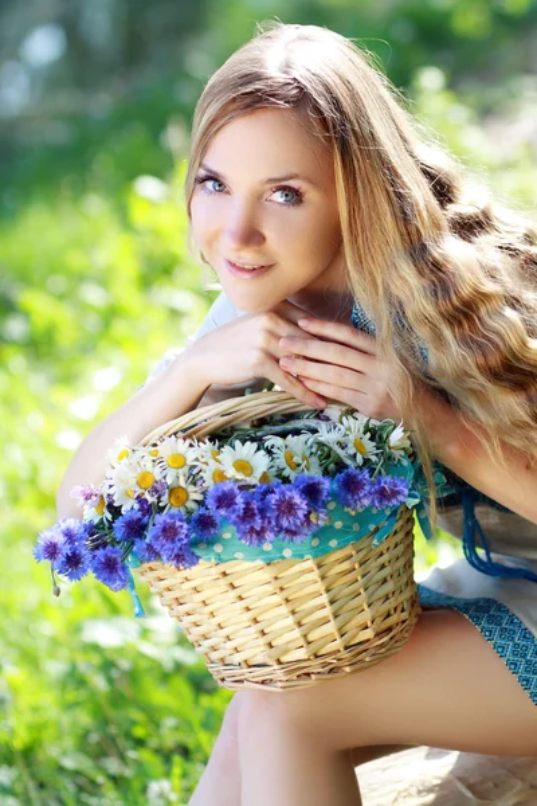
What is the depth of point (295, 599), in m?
2.684
